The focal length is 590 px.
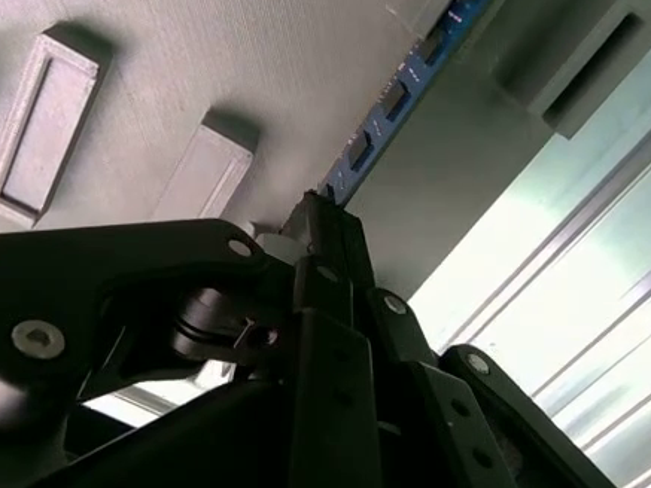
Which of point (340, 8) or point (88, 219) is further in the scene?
point (88, 219)

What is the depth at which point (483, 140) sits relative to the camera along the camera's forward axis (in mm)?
179

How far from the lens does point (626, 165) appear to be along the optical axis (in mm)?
191

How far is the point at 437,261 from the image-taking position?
0.200 meters

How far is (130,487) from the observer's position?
6.2 centimetres

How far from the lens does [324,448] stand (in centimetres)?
7.2

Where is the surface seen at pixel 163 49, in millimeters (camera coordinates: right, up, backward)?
(-45, 54, -162)

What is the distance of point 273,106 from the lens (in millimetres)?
172

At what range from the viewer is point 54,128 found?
16.2 centimetres

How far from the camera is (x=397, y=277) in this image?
0.663ft

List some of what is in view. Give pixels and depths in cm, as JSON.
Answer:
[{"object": "thin dark ram", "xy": [414, 69], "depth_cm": 15.4}]

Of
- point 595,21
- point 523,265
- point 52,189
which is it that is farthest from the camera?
point 523,265

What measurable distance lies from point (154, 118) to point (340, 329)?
0.103 meters

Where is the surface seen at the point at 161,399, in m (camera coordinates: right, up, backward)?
(-0.068, -0.064, -0.237)

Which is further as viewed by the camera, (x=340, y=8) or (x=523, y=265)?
(x=523, y=265)

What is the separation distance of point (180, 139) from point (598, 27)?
112mm

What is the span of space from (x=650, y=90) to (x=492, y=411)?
12.1 centimetres
